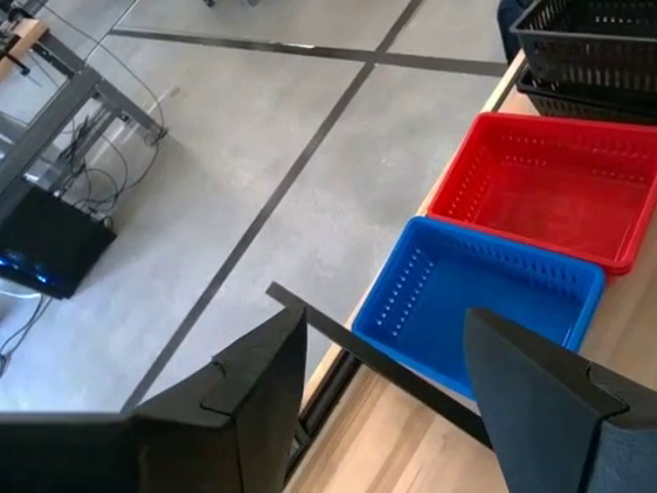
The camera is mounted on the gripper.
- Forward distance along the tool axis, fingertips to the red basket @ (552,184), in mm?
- ~303 mm.
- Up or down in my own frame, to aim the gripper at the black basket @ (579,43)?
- Up.
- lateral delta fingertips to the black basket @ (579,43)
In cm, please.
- Right: 18.3 cm.
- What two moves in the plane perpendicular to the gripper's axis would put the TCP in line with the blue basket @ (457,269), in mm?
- Right: 83 mm, down: 96 mm.
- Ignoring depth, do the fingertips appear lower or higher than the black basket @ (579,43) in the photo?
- Lower.
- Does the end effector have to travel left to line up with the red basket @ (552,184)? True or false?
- False.
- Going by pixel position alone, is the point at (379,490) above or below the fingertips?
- Below.
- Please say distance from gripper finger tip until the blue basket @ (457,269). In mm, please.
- ~301 mm.
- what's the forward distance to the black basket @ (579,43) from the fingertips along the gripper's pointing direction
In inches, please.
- ~12.6 in.
